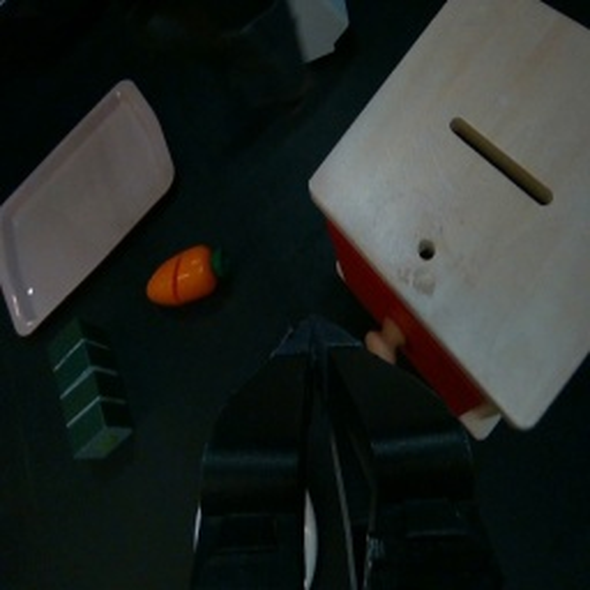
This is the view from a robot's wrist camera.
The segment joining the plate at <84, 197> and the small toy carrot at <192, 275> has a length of 19.3 cm.
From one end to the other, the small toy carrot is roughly 7.8 cm.
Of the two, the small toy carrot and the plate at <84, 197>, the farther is the plate.
